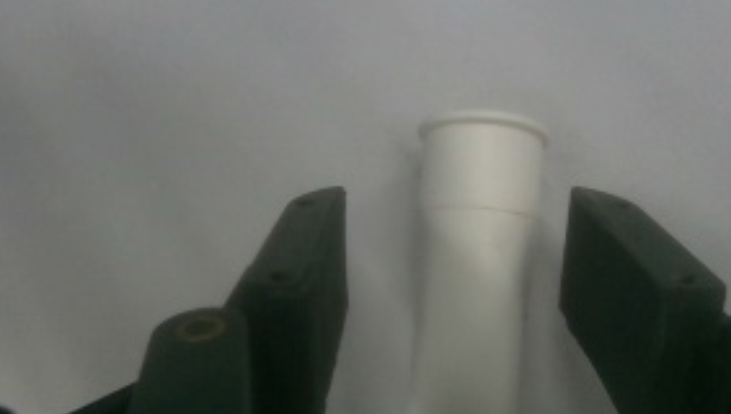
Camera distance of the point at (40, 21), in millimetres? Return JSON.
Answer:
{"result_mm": 166}
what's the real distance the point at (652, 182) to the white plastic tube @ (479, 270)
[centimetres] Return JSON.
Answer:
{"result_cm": 4.8}
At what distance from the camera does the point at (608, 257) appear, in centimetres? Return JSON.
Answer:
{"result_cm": 8.0}
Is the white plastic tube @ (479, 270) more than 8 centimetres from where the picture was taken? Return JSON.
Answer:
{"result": true}
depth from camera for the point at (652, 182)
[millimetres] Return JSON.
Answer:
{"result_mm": 119}
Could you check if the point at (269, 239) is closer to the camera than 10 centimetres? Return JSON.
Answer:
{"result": true}
